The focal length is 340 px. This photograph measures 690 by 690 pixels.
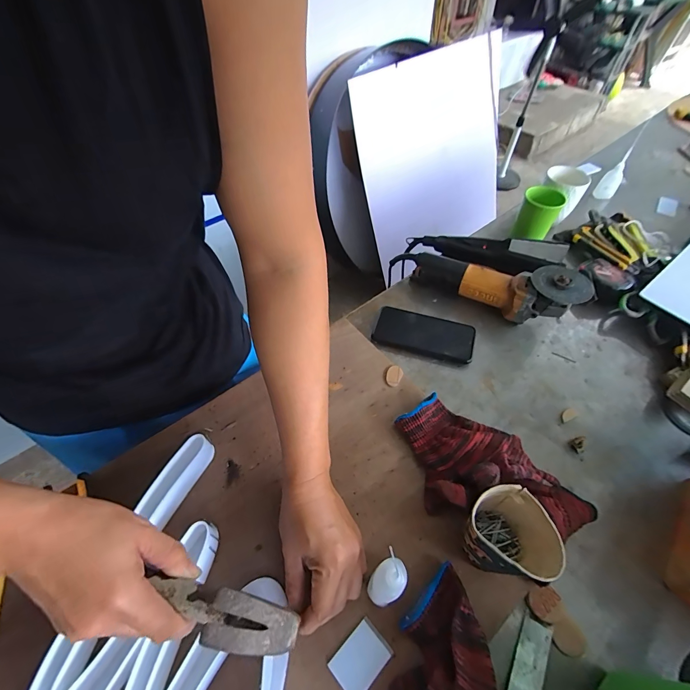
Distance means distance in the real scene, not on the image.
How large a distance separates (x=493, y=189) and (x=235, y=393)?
1.728 m

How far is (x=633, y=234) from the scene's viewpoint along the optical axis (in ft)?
2.191

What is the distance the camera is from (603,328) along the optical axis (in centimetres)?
60.5

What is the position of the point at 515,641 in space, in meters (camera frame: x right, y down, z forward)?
(0.176, 0.307, 0.353)

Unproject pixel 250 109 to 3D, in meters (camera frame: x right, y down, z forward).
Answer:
(-0.059, -0.148, 0.214)

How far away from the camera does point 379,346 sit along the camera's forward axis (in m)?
0.568

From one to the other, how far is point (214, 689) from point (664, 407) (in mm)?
675

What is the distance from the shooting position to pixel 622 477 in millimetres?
456

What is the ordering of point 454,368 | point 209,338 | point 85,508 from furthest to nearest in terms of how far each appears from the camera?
point 454,368
point 209,338
point 85,508

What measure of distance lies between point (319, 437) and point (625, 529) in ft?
1.268

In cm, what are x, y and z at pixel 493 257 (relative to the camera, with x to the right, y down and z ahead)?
(28.5, -16.8, 65.5)

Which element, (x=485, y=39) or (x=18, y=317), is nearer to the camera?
(x=18, y=317)

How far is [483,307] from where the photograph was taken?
24.23 inches

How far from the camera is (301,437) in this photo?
0.357 metres

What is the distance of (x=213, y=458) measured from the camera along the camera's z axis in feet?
1.461

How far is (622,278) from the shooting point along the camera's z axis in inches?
24.20

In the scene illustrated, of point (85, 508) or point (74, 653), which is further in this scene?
point (74, 653)

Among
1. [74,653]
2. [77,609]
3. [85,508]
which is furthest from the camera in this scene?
[74,653]

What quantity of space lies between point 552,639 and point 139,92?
1.878 feet

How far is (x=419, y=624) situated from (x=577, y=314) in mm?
552

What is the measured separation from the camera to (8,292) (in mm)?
221

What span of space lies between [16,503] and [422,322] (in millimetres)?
535

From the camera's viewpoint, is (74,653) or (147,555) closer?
(147,555)
